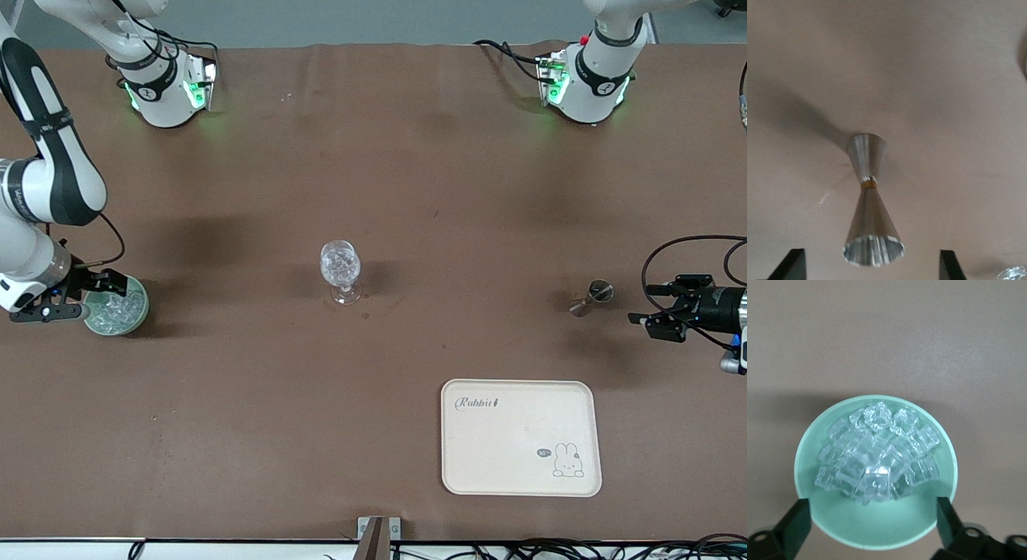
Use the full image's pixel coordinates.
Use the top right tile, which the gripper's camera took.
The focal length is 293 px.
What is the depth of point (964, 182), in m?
0.36
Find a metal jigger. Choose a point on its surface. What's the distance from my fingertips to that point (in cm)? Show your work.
Where the fingertips would meet: pixel (871, 272), depth ≈ 16.4 cm
Metal jigger: pixel (868, 204), depth ≈ 24.5 cm
Ahead = object depth - fingertip depth = 24.5 - 16.4 = 8.1 cm
Right of the fingertips ≈ -0.8 cm
Down from the fingertips ≈ -2.6 cm
Straight-line distance = √(ahead² + right² + down²) = √(8.1² + (-0.8)² + (-2.6)²) = 8.5 cm
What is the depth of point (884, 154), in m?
0.30
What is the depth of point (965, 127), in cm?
29.5
